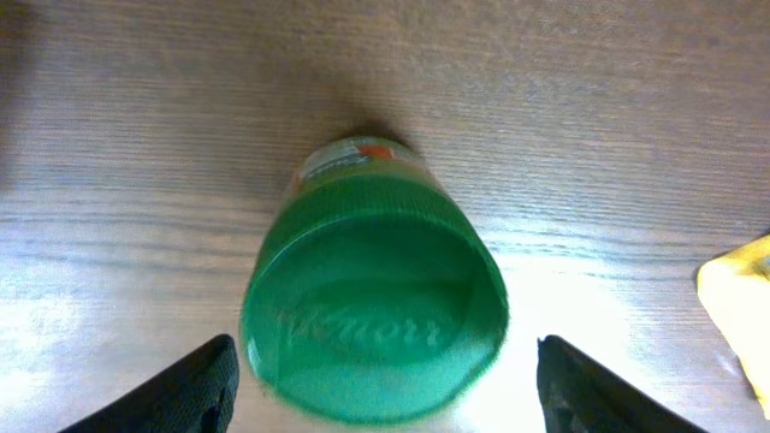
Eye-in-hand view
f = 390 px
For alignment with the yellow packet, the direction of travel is right.
